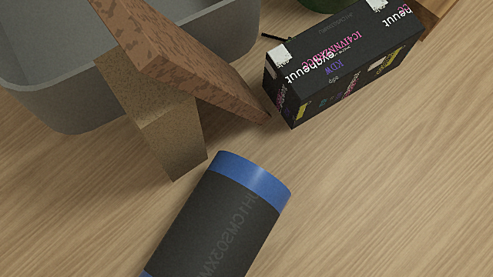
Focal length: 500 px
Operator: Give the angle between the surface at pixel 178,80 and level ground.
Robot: 90°
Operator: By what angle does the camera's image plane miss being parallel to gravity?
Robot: 73°
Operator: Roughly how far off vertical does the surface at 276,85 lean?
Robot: 0°
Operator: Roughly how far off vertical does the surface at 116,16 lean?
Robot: 70°
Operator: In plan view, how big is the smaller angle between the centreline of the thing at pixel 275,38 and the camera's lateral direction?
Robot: 17°
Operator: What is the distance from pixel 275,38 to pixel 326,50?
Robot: 7 centimeters
